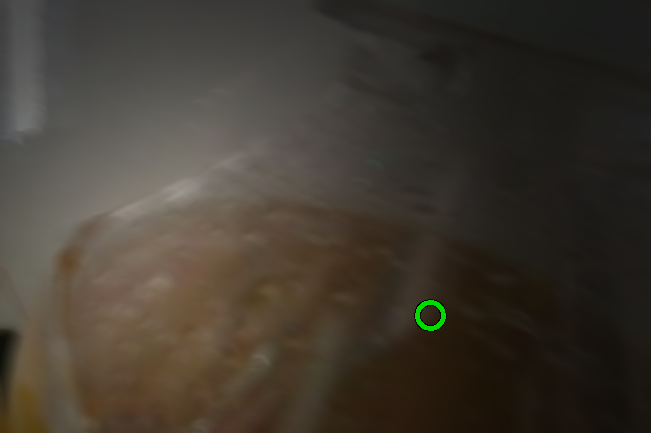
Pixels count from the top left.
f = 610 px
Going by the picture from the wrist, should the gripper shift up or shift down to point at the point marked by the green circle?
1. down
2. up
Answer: 2
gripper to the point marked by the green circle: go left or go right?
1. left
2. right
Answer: 2
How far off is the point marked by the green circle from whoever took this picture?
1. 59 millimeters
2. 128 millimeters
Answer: 1
